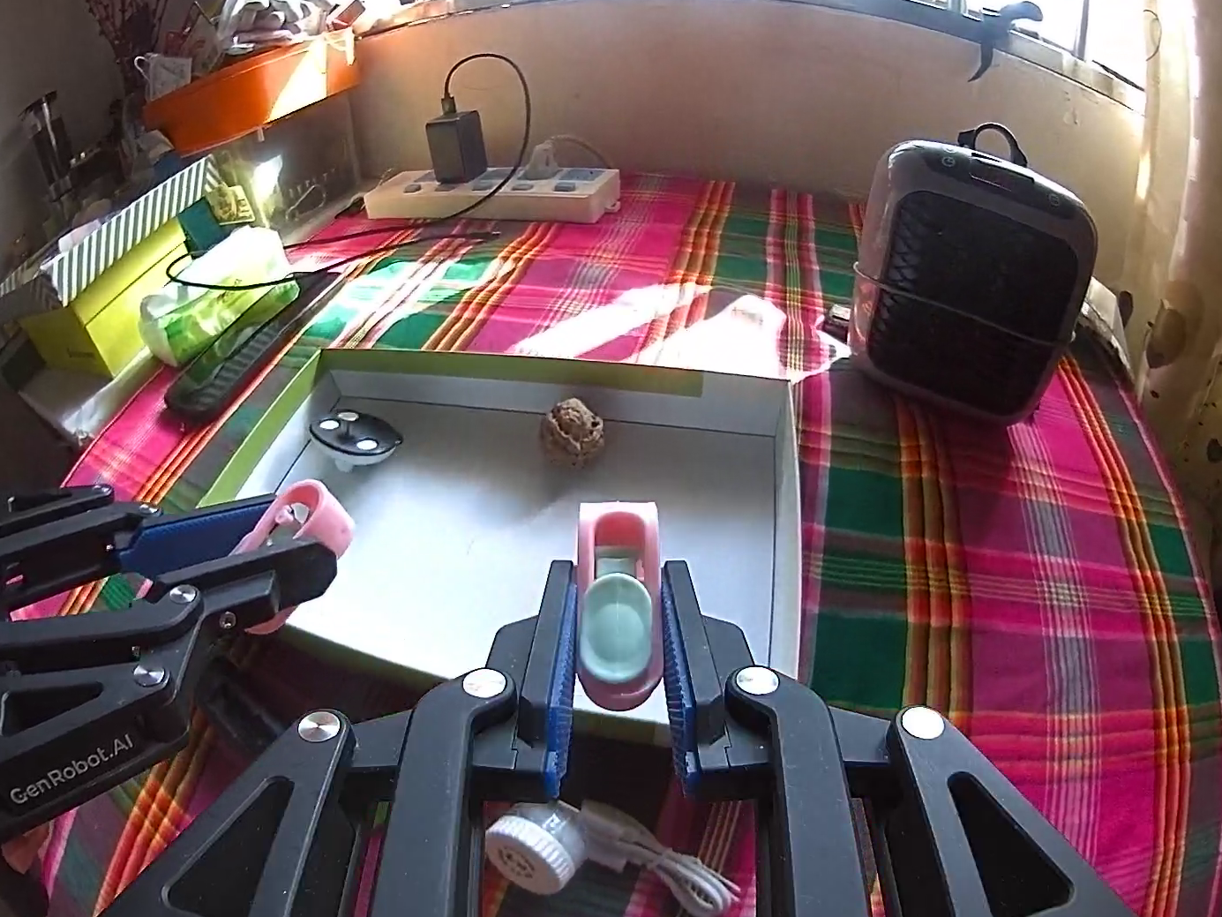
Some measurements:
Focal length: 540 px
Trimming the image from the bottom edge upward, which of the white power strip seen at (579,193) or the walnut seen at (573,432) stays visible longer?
The white power strip.
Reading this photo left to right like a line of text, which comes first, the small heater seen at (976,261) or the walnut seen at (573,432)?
The walnut.
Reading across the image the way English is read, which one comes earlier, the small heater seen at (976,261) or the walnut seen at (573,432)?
The walnut.
